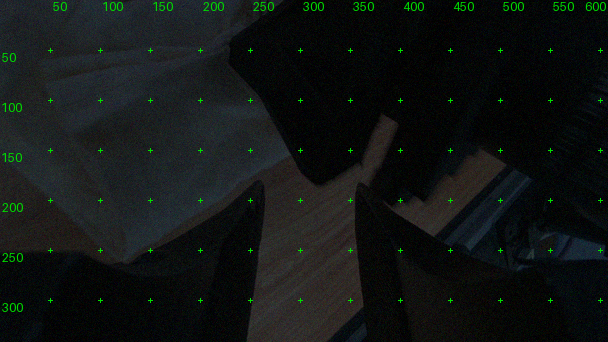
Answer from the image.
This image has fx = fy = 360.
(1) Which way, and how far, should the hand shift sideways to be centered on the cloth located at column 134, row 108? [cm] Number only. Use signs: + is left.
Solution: 7.2
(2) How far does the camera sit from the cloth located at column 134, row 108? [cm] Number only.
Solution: 14.8
